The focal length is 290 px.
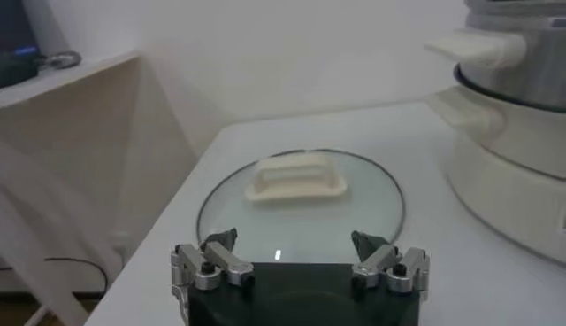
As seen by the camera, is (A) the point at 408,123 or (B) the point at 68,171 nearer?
(A) the point at 408,123

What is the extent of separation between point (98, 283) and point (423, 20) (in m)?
1.433

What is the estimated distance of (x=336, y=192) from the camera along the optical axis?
0.373 meters

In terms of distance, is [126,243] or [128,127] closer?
[128,127]

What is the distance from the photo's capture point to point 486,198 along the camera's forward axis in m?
0.299

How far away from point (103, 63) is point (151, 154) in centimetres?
30.5

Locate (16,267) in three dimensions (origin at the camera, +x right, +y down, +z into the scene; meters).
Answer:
(-0.853, 0.329, 0.918)

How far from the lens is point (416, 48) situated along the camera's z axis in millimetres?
593

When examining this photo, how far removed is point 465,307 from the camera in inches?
9.90

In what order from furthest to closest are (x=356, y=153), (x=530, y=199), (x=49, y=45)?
(x=49, y=45), (x=356, y=153), (x=530, y=199)

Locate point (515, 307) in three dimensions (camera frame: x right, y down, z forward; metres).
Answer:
(0.195, 0.121, 0.244)

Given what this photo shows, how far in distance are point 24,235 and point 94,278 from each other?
0.337 metres

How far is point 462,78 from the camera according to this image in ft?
0.981

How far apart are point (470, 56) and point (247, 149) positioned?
425 mm

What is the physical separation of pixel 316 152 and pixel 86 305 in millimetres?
1288

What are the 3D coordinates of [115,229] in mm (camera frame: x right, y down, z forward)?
(-590, 228, 1007)

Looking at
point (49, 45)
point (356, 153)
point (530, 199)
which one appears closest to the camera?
point (530, 199)

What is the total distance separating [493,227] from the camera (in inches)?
11.96

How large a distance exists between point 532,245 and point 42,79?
703 millimetres

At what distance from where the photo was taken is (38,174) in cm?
92.2

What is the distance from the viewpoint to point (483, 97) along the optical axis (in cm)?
25.8

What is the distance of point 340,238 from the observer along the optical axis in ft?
1.123
